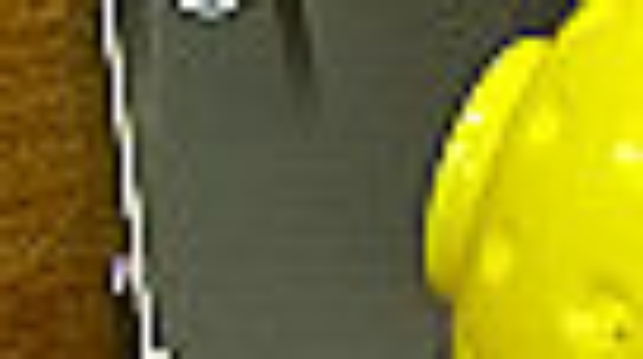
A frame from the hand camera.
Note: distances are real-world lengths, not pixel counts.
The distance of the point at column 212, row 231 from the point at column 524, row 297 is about 34.5 centimetres.
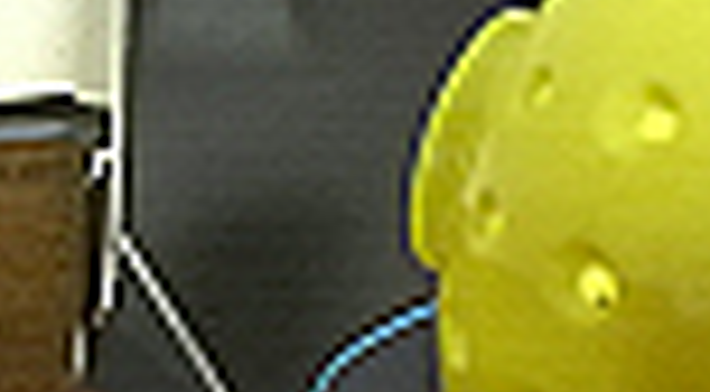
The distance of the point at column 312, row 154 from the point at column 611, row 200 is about 31.6 centimetres.
